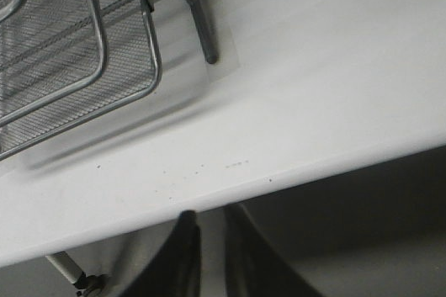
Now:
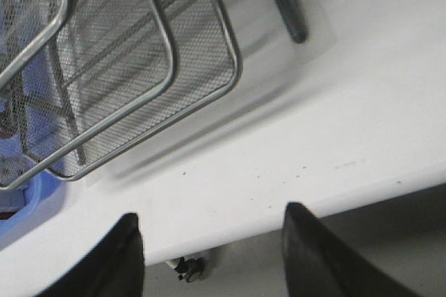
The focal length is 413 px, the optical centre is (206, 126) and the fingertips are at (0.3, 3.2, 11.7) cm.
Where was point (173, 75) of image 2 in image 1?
[102, 70]
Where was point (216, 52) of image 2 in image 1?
[140, 61]
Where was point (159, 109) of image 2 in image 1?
[82, 105]
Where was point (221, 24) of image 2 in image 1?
[148, 37]
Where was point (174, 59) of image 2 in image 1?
[105, 56]
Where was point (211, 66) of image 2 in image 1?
[133, 74]
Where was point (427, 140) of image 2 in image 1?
[294, 148]
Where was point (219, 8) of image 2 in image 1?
[148, 24]
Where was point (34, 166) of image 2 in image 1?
out of view
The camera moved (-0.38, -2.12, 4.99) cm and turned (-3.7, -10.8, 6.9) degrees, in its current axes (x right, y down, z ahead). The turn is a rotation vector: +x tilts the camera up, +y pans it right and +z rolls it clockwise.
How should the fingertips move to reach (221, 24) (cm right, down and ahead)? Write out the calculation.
Same point in image 1: (148, 37)
Lens distortion: small, but the parallax is too slight for a reliable depth
Estimated depth: about 26.0 cm
Right of the camera = (x - centre x) * depth / focal length = (221 - 206) * 26.0 / 413 = 0.9 cm
Down from the camera = (y - centre y) * depth / focal length = (24 - 126) * 26.0 / 413 = -6.4 cm
Offset = (right, down, depth) - fingertips = (0.9, -6.4, 26.0) - (0.3, 3.2, 11.7) = (0.6, -9.6, 14.3) cm
Between the fingers? no
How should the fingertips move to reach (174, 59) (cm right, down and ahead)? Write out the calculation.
Same point in image 1: (105, 56)
Lens distortion: small
With the camera's turn undone = (105, 56) rotated by (3.7, 10.8, -6.9) degrees = (175, 39)
Disparity in y = 39 - 59 = -20 px
Pixels from centre = 39 - 126 = -87 px
Depth = (focal length * move down - pixels from centre * move ahead) / disparity = (413 * (-2.12) - (-87) * 4.99) / (-20) = (-875.56 - (-434.13)) / (-20) = -441.43 / (-20) = 22.1 cm
Right of the camera = (x - centre x) * depth / focal length = (174 - 206) * 22.1 / 413 = -1.7 cm
Down from the camera = (y - centre y) * depth / focal length = (59 - 126) * 22.1 / 413 = -3.6 cm
Offset = (right, down, depth) - fingertips = (-1.7, -3.6, 22.1) - (0.3, 3.2, 11.7) = (-2.0, -6.8, 10.4) cm
Between the fingers? no
